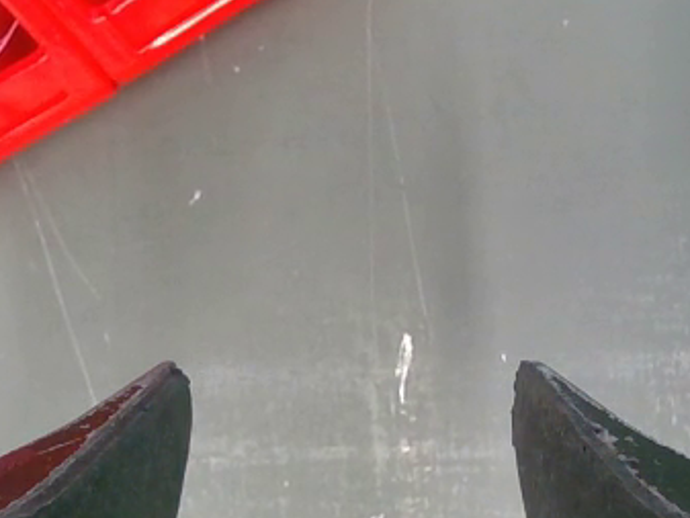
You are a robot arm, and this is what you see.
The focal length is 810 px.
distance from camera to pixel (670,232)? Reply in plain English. Looking through the camera, pixel (670,232) is about 28.9 cm away.
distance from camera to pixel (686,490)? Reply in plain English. Looking through the camera, pixel (686,490) is about 8.6 cm away.
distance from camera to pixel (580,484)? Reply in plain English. Looking through the camera, pixel (580,484) is about 10.3 cm away.
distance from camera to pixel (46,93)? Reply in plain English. Looking through the camera, pixel (46,93) is about 31.0 cm away.
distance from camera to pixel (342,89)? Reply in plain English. Looking through the camera, pixel (342,89) is about 32.0 cm away.
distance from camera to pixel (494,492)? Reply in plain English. Looking through the camera, pixel (494,492) is about 30.2 cm away.
